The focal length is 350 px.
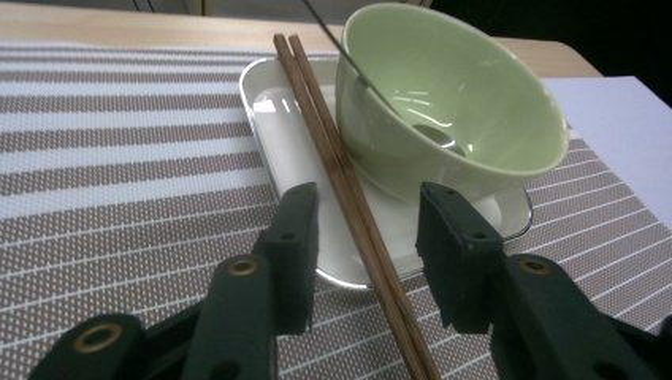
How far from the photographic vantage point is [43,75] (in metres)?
0.182

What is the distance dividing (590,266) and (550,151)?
0.104 m

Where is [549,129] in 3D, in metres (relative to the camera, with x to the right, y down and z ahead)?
(0.109, -0.032, 0.176)

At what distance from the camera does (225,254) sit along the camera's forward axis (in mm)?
154

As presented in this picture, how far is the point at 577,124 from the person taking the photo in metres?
0.321

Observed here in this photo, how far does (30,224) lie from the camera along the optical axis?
0.139 m

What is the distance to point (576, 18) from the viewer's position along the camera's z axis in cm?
106.6

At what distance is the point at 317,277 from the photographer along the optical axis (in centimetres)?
16.0

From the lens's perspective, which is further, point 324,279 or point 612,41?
point 612,41

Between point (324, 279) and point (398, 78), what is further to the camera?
point (398, 78)

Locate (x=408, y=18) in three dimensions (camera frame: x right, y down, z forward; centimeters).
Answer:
(4.1, -9.9, 19.7)

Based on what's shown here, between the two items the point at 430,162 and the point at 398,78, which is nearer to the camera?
the point at 430,162

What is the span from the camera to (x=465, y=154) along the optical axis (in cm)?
22.3

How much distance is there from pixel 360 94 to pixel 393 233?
0.078 metres

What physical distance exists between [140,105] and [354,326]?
161 millimetres

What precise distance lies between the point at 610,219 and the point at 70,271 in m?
0.329

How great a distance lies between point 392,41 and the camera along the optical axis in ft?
0.657

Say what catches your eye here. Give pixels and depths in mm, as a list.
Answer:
- striped placemat [119,159]: 166 mm
- white rectangular plate [278,119]: 207 mm
- metal spoon [357,72]: 139 mm
- pale green bowl [452,95]: 221 mm
